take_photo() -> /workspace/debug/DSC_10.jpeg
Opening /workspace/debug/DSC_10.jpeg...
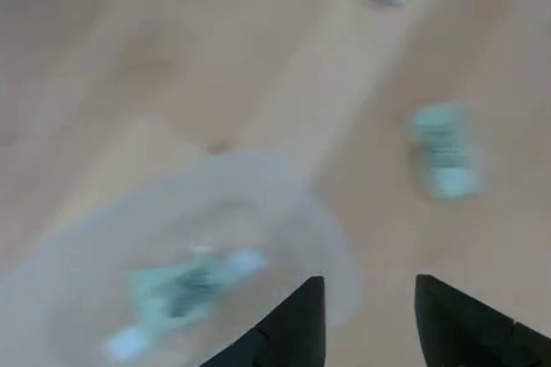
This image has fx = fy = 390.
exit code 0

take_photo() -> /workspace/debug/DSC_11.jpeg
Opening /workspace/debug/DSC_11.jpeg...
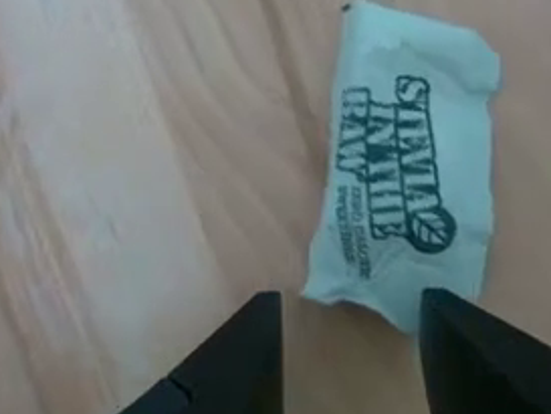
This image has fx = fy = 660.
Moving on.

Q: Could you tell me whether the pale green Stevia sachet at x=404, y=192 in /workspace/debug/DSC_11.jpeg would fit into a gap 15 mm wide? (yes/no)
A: No.
